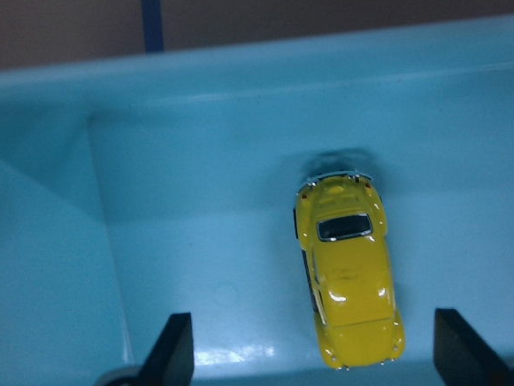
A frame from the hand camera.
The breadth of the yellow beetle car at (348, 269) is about 42 mm.
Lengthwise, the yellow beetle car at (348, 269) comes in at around 100 mm.
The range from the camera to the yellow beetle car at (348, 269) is 199 mm.
